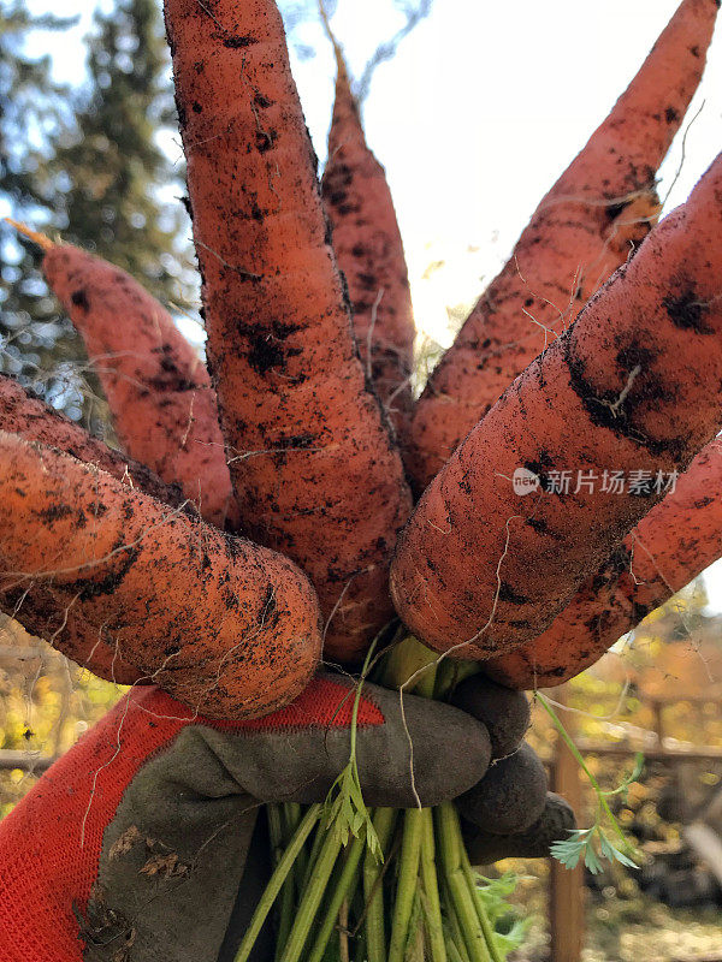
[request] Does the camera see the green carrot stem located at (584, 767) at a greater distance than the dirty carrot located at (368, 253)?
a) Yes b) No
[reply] b
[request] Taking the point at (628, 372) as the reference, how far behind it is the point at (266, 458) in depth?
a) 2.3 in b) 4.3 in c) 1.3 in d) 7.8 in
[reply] a
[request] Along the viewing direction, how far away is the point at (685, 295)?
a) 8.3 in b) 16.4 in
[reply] a
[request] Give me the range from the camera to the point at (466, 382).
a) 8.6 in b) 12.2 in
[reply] b
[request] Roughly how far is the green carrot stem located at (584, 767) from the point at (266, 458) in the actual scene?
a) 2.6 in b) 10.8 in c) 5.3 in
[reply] c
